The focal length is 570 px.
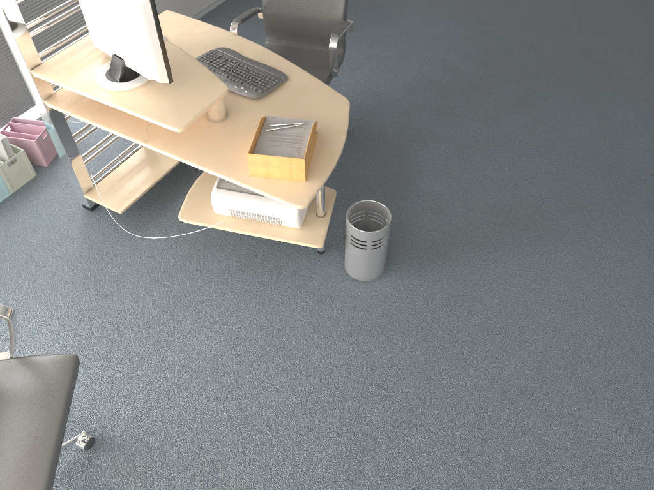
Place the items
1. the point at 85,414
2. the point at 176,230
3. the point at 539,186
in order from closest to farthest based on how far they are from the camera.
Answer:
the point at 85,414
the point at 176,230
the point at 539,186

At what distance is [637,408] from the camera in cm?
241

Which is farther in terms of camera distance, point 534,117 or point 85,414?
point 534,117

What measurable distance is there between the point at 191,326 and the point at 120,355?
13.3 inches

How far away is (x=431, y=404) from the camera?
7.93 feet

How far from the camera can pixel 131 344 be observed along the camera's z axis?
8.54 feet

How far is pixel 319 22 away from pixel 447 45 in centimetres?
151

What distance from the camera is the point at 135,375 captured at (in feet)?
8.20

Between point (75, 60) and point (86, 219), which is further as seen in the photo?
point (86, 219)

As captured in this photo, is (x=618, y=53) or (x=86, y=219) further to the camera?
(x=618, y=53)

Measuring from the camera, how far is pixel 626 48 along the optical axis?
14.1ft

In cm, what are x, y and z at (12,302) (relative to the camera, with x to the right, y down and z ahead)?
(-153, 28, 275)

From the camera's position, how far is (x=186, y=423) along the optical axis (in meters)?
2.36

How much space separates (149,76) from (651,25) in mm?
4133

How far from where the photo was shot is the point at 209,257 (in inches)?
116

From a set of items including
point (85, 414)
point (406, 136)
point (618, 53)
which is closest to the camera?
point (85, 414)

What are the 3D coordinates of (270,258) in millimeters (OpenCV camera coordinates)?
(-294, 68, 2942)

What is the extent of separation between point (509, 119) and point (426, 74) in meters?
0.71

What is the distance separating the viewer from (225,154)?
236 cm

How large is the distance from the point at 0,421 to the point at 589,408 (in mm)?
2239

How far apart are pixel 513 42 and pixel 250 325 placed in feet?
10.3

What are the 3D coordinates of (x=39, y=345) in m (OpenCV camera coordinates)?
(-1.32, 0.46, 2.60)

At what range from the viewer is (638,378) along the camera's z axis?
8.19 feet
